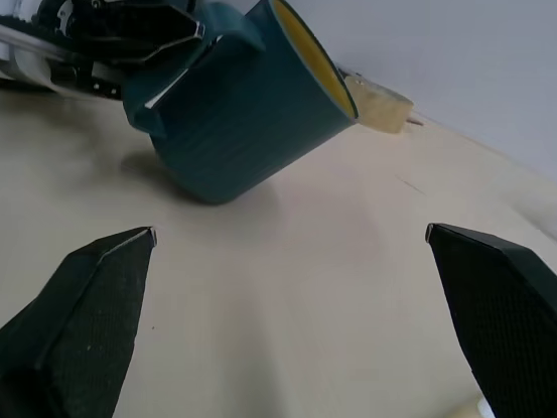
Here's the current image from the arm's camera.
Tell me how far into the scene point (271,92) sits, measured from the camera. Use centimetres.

19.5 cm

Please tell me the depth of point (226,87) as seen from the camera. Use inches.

7.8 in

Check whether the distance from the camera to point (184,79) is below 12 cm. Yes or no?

no

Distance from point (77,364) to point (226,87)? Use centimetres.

16.0 cm

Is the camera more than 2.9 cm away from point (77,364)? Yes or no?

yes

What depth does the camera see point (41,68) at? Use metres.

0.224 m

